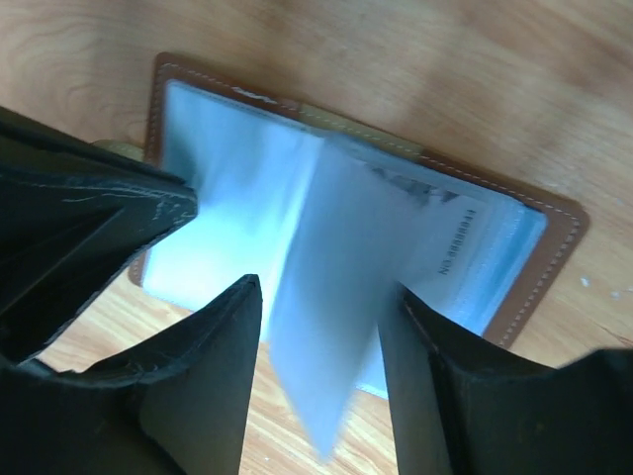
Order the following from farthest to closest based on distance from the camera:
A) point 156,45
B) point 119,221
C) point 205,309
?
point 156,45
point 119,221
point 205,309

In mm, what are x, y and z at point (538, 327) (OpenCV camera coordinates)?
(82, 33, 155)

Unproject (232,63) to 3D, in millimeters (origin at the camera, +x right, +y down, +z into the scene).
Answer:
(-30, -62, 150)

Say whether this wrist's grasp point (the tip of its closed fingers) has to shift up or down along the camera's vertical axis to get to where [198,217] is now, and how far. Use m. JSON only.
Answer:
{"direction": "up", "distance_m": 0.025}

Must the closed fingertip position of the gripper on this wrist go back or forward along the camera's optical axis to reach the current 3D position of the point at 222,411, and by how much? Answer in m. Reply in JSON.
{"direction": "back", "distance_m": 0.058}

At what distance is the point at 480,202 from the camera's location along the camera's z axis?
0.133m

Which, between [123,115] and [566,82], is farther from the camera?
[123,115]

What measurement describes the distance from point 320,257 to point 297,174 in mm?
31

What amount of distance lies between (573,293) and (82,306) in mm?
164

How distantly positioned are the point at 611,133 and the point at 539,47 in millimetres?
34

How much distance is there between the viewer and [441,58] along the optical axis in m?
0.130

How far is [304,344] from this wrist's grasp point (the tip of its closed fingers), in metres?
0.032

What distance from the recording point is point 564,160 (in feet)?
0.431

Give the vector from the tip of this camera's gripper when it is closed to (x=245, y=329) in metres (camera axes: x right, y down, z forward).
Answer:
(-0.015, 0.008, -0.032)

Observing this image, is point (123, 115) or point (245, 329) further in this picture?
point (123, 115)

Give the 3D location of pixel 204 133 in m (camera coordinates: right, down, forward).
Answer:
(-0.041, -0.038, 0.155)

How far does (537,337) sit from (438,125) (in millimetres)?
87

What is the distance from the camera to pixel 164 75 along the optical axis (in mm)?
159

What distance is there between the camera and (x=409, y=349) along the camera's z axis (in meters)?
0.092

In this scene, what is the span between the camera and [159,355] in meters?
0.078

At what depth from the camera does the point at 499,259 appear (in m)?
0.144

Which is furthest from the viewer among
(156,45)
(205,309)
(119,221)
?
(156,45)

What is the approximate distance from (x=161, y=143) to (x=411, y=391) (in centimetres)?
13.3

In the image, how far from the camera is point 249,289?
0.128 metres

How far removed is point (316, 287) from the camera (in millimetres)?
158

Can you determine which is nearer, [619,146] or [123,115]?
[619,146]
